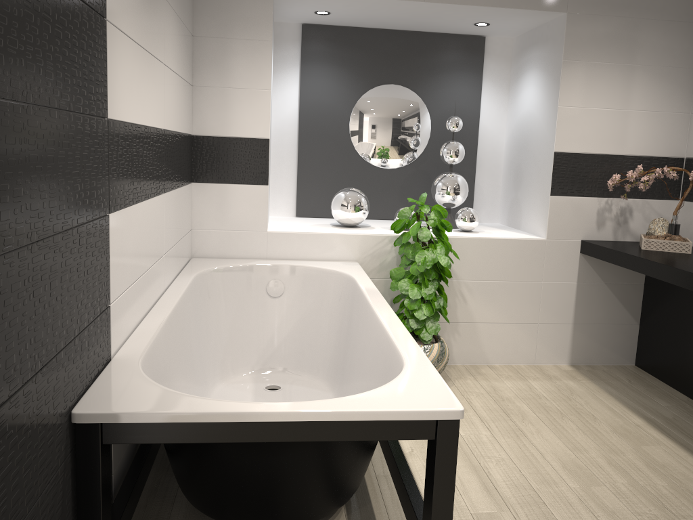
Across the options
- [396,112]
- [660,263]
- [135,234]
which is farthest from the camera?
[396,112]

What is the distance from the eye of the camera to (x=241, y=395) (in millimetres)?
3205

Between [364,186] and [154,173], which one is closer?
[154,173]

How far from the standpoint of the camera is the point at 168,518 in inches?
85.5

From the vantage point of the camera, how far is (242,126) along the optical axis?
355 cm

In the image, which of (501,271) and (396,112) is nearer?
(501,271)

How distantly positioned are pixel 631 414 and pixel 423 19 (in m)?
2.74

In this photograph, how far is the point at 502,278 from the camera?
3872mm

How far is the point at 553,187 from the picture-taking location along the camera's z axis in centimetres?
382

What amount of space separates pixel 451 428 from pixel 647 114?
10.0ft

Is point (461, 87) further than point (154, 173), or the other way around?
point (461, 87)

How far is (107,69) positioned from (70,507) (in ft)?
3.92

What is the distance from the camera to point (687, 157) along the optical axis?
3873 mm

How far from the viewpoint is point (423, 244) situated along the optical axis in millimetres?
3573

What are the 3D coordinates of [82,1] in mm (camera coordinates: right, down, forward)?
(-668, -604, 1520)

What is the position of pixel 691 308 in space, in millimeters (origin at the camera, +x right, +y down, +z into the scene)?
(2034, 402, 3539)

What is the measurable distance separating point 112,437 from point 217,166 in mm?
2261

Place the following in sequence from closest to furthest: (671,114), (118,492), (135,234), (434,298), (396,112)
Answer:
(118,492), (135,234), (434,298), (671,114), (396,112)

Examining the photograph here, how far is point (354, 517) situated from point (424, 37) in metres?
3.37

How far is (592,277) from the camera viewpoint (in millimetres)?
3944

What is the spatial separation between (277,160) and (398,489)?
9.31 ft

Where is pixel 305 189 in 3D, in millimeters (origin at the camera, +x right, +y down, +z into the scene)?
(-305, -374, 4462)

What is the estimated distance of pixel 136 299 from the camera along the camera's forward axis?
2.19m
